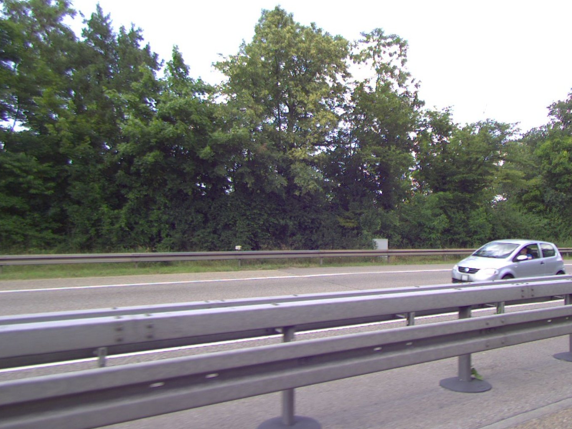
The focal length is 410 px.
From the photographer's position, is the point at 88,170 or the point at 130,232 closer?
the point at 88,170

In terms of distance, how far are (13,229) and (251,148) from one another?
9.87 m

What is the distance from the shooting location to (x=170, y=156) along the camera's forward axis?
18.0 m

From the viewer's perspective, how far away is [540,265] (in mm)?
11711

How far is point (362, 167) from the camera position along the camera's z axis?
24246mm

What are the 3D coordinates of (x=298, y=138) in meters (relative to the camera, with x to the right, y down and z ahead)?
(0.71, -3.85, 21.83)

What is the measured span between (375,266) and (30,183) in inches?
576

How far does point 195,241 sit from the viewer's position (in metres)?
19.4

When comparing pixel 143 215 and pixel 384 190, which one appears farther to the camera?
pixel 384 190

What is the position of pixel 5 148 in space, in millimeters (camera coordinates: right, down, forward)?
(-10979, -2477, 17215)

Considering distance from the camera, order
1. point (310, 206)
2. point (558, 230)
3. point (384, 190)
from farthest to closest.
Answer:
point (558, 230)
point (384, 190)
point (310, 206)

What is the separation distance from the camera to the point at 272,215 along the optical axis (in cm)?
2105

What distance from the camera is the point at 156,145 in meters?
17.6

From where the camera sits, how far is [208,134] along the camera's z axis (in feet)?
58.2

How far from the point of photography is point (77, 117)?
1812cm

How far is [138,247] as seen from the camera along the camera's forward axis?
61.7ft

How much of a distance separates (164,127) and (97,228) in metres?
5.13

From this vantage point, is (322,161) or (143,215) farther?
(322,161)

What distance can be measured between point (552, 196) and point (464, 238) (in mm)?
11114

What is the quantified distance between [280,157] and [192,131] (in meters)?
4.18

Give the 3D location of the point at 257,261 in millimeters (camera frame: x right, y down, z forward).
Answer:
(-1244, 2040, 18539)

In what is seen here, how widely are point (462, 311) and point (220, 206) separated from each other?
1717 centimetres

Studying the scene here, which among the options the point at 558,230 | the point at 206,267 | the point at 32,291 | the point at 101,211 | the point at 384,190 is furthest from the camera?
the point at 558,230
